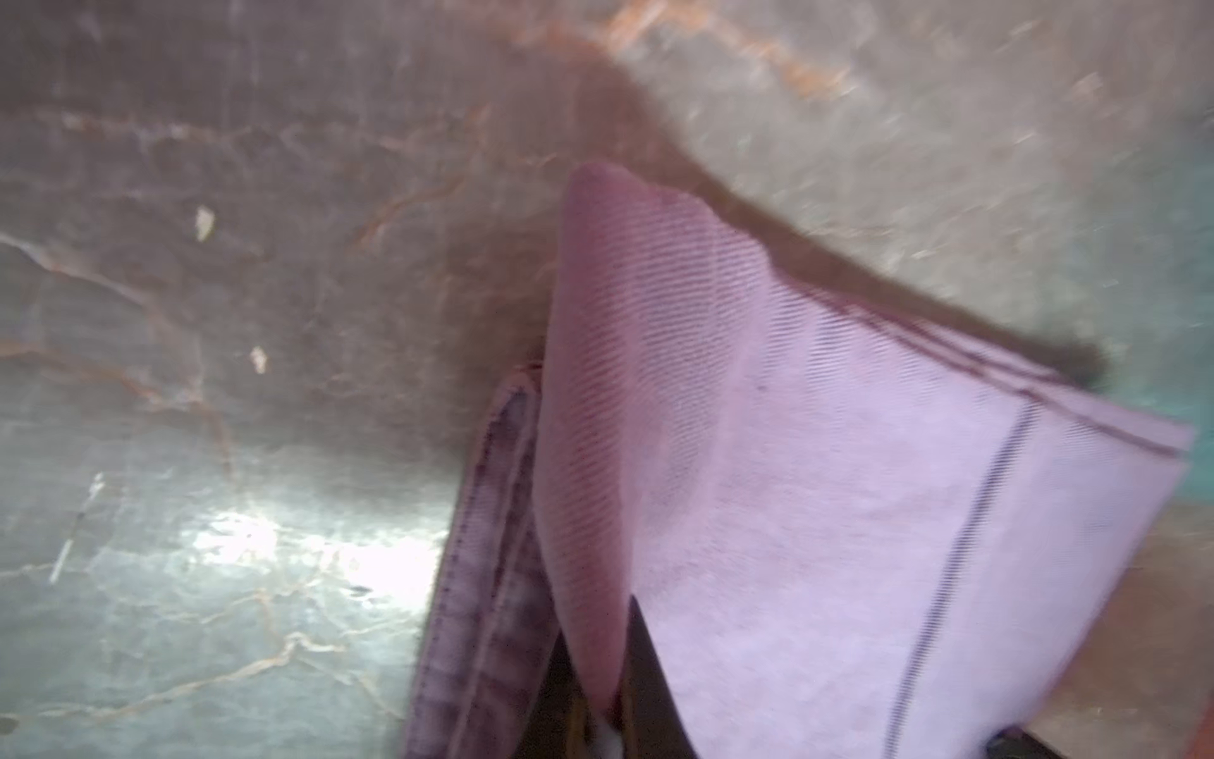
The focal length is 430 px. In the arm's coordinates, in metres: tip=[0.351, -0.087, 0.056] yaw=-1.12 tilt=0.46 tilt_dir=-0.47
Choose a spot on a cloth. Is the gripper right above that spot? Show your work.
Cloth: pixel (862, 504)
Where the gripper would land: (552, 519)
Error right in the image ≈ 0.102 m
Error up in the image ≈ -0.002 m
Image right, in the arm's axes = (cos(yaw), sin(yaw)) = (cos(-1.12), sin(-1.12)) = (0.436, -0.900)
Image up, in the arm's axes = (-sin(yaw), cos(yaw)) = (0.900, 0.436)
Move = error right · image right + error up · image up = 0.102 · (0.436, -0.900) + (-0.002) · (0.900, 0.436) = (0.043, -0.093) m
New position = tip + move = (0.351, -0.087) + (0.043, -0.093) = (0.394, -0.180) m
Length of the move = √(0.043² + (-0.093)²) = 0.102 m
Lined up (within 0.02 m)? 0.102 ≥ 0.02, so no
